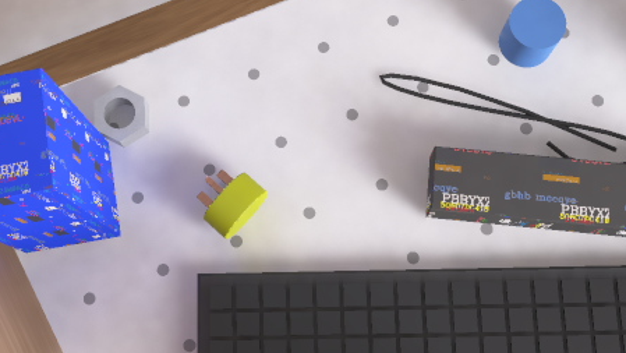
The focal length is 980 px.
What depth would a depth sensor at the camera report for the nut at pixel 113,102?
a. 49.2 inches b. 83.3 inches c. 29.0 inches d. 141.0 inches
c.

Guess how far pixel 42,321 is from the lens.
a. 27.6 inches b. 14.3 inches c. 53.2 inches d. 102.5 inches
a.

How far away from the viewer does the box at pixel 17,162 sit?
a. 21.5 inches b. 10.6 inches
a.

